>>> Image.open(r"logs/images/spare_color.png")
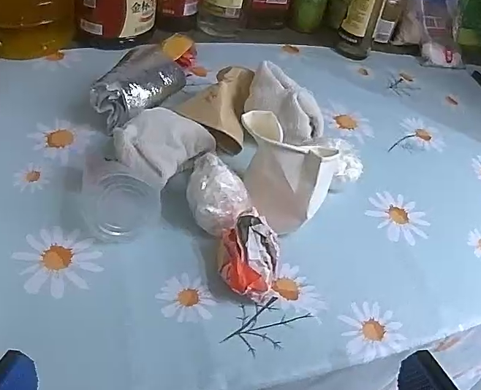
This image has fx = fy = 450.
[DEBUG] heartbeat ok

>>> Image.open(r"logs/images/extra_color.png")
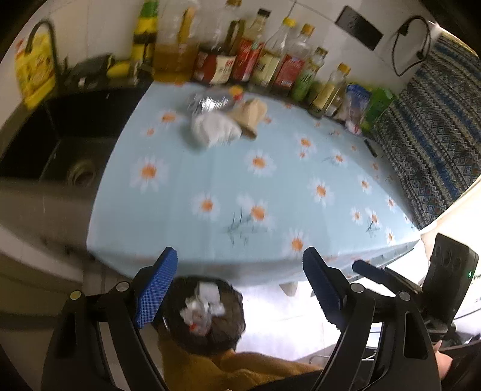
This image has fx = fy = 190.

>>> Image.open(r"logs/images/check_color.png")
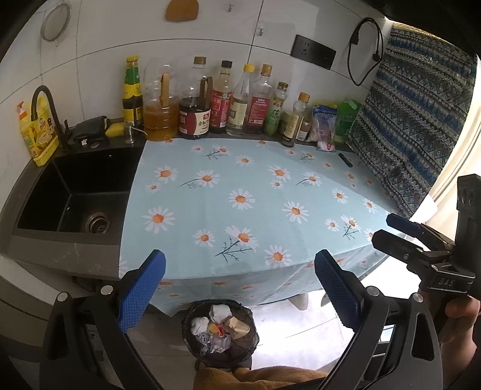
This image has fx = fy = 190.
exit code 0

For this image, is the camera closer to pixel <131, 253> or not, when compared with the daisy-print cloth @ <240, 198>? yes
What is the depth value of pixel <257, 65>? 48.8 cm, roughly.
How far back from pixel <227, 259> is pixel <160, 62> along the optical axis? By about 9.3 cm.
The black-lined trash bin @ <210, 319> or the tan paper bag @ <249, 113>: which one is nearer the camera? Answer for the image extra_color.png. The tan paper bag, by the look of it.
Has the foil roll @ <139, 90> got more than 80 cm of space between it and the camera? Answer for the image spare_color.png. no
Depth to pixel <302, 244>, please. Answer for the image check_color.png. 36.9 cm from the camera.
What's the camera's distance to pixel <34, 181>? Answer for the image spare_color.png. 36.0 cm, roughly.
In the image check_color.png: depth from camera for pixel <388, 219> Roughly 19.8 cm from the viewpoint.
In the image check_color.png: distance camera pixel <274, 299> About 65.3 cm from the camera.
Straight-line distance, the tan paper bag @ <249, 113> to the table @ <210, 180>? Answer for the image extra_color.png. Somewhere around 14.8 cm.
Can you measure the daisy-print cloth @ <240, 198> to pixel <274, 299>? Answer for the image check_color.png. ~47.8 cm
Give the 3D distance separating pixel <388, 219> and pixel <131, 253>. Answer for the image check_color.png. Estimated: 41.7 cm.
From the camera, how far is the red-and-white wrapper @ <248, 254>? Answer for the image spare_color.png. It's roughly 31.2 cm from the lens.
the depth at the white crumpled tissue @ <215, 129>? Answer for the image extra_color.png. The white crumpled tissue @ <215, 129> sits about 27.1 cm away.
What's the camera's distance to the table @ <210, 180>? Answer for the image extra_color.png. Roughly 27.5 cm.
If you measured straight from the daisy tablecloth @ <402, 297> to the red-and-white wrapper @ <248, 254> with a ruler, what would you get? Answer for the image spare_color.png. Just about 14.3 cm.
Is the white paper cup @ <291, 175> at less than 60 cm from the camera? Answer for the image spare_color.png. yes
